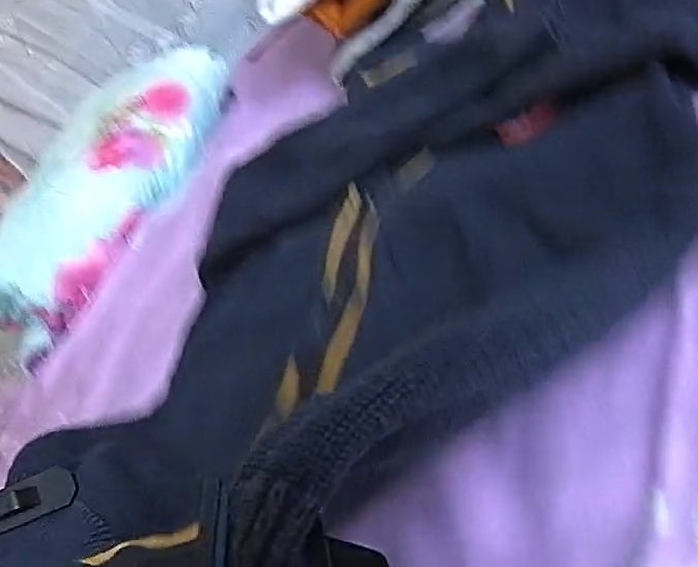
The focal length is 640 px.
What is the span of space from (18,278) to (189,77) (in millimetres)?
359

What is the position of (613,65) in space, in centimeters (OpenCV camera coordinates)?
(10.5, -8.6, 22.6)

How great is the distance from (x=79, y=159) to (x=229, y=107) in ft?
0.667

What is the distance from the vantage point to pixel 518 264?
0.218m

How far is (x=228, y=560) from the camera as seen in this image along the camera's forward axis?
0.301 ft

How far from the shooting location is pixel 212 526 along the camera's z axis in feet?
0.321

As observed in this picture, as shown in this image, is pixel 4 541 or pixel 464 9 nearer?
pixel 4 541

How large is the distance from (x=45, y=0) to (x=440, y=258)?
38.90 inches

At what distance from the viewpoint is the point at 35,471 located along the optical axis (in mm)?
306

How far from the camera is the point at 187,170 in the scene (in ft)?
2.562

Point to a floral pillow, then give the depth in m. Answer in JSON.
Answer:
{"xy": [108, 180], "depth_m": 0.717}

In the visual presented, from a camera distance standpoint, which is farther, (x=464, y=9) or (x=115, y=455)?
(x=464, y=9)

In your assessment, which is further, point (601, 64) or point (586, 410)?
point (601, 64)

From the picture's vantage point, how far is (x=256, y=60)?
2.534 feet

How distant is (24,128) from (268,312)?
1031 millimetres

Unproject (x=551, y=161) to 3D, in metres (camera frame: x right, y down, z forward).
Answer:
(0.078, -0.047, 0.234)

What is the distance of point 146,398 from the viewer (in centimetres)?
40.3

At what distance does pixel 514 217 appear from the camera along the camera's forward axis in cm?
23.0
